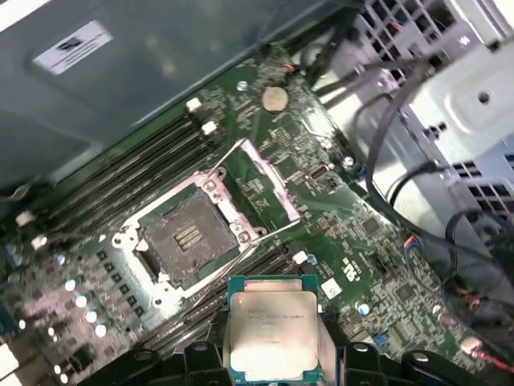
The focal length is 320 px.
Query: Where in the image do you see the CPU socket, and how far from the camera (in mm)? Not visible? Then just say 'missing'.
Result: (187, 237), 241mm
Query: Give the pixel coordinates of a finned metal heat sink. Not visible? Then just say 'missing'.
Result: missing
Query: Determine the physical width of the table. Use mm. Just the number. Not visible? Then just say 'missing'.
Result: missing
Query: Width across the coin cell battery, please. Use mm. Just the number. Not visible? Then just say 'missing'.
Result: 21
